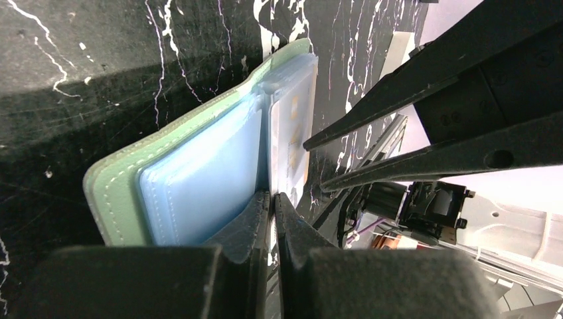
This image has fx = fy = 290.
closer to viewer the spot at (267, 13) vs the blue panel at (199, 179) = the blue panel at (199, 179)
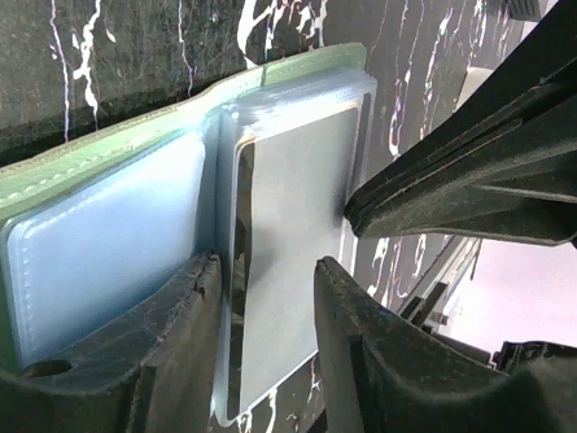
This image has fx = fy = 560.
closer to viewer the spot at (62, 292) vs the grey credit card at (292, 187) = the spot at (62, 292)
